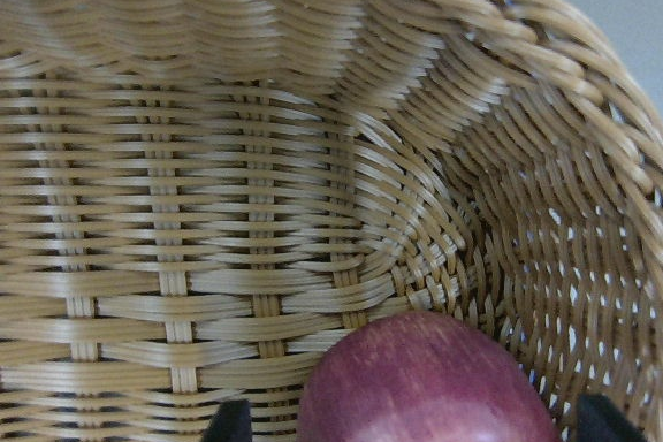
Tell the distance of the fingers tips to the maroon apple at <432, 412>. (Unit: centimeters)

2.5

